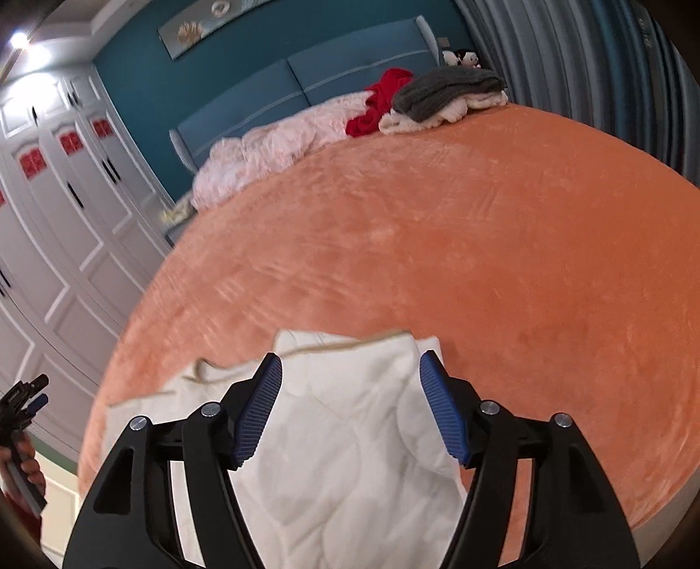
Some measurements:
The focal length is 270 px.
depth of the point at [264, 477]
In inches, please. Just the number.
8.2
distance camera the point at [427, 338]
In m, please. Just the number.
0.282
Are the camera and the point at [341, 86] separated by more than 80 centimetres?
yes
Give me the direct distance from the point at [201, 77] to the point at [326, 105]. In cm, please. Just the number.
101.8
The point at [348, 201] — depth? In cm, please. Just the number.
60.6
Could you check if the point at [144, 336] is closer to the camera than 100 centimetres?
yes
